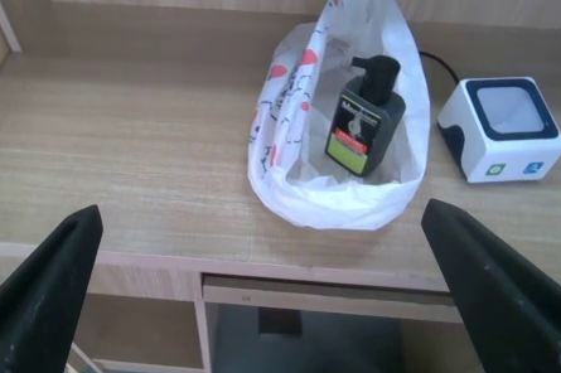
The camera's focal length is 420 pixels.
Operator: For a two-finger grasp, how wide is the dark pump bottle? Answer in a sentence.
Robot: The dark pump bottle is approximately 0.061 metres in width.
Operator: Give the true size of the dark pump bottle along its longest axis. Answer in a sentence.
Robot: The longest side of the dark pump bottle is approximately 0.126 metres.
